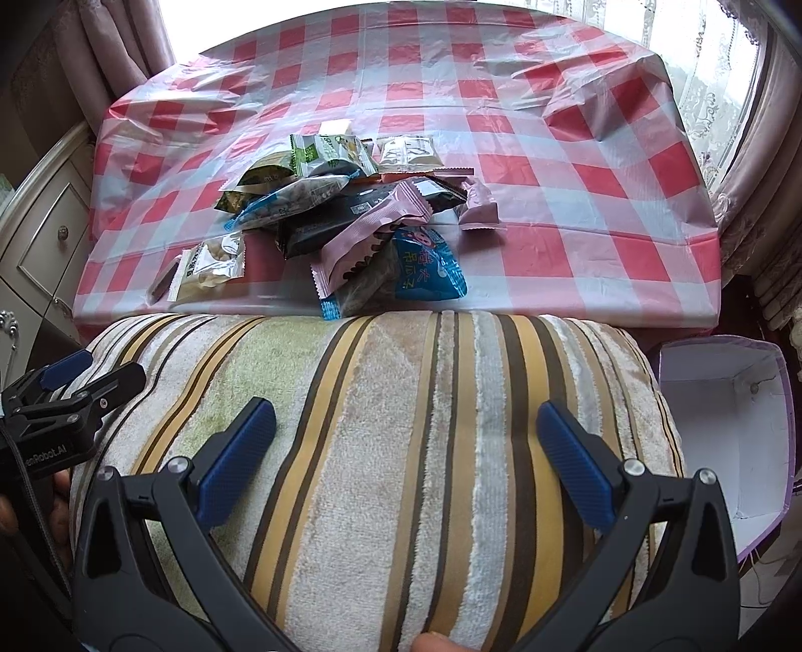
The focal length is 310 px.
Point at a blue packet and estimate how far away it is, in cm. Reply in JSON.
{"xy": [416, 266], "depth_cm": 18.8}
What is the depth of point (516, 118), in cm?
34.1
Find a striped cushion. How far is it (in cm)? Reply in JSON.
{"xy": [405, 503], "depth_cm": 8.2}
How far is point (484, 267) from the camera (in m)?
0.218
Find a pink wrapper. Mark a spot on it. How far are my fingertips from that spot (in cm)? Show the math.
Where the fingertips would meet: pixel (408, 396), depth ≈ 12.9 cm
Pink wrapper: pixel (352, 250), depth ≈ 17.0 cm
Ahead = object depth − fingertip depth = 17.0 − 12.9 = 4.1 cm
Right of the fingertips ≈ -3.2 cm
Down from the fingertips ≈ -7.1 cm
Total distance = √(ahead² + right² + down²) = √(4.1² + (-3.2)² + (-7.1)²) = 8.8 cm
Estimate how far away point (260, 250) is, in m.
0.246
